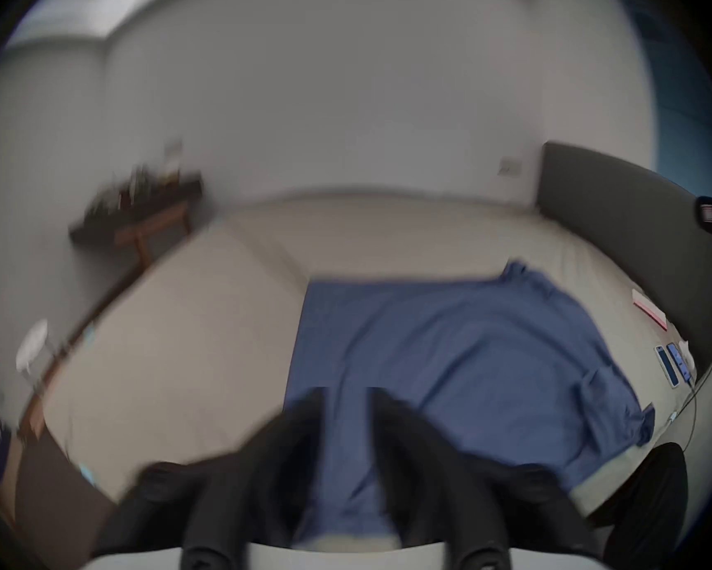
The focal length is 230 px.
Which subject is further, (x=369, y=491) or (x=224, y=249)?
(x=224, y=249)

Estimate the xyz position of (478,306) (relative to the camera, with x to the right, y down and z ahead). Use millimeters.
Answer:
(261, 45, 458)

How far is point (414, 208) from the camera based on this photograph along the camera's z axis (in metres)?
1.019

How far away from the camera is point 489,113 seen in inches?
39.91

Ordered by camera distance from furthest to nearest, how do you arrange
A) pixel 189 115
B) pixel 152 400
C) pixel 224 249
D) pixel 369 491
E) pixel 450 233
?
pixel 189 115
pixel 450 233
pixel 224 249
pixel 152 400
pixel 369 491

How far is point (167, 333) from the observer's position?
38.6 centimetres

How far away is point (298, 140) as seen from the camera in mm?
1141

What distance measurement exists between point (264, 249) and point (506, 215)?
3.791 feet

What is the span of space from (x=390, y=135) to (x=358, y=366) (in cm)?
126.1

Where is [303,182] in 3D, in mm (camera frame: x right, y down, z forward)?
(-306, -613, 1286)

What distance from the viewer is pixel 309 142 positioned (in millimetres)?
1152

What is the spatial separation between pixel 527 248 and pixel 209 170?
1744 millimetres

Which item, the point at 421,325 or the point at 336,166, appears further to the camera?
the point at 336,166

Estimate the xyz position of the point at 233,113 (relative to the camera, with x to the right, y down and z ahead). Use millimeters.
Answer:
(-703, -1012, 1004)

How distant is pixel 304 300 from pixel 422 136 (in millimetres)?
1201

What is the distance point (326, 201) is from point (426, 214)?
50.4cm

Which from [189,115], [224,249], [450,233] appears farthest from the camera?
[189,115]

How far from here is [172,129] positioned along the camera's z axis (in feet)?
3.238

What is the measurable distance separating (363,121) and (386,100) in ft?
0.579

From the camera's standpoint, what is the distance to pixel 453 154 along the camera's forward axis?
1184 millimetres

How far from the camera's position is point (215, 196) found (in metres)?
1.297

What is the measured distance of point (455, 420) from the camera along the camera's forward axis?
0.262 meters

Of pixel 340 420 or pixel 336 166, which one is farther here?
pixel 336 166
